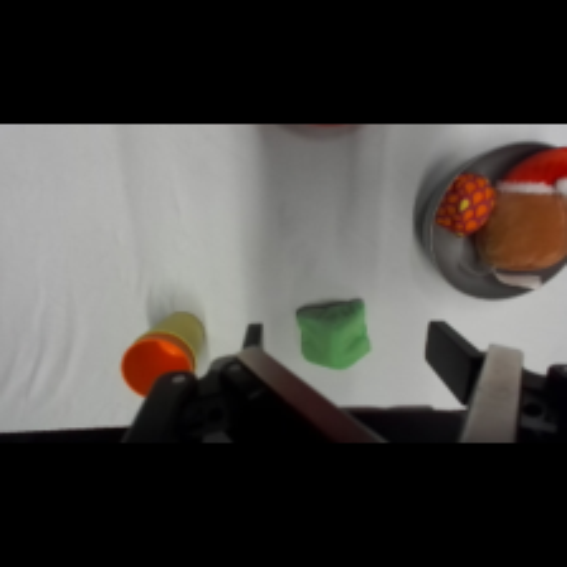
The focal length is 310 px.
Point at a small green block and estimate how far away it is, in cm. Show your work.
Location: (332, 332)
Edges: (328, 302), (338, 367)
Apparent span = √((338 − 328)² + (367 − 302)²) = 66 px
Physical span ≈ 8.9 cm
Depth = focal length × physical span ÷ apparent span = 310 × 8.9 ÷ 66 = 41.8 cm
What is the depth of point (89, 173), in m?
0.37
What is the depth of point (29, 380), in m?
0.46
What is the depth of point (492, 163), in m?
0.34
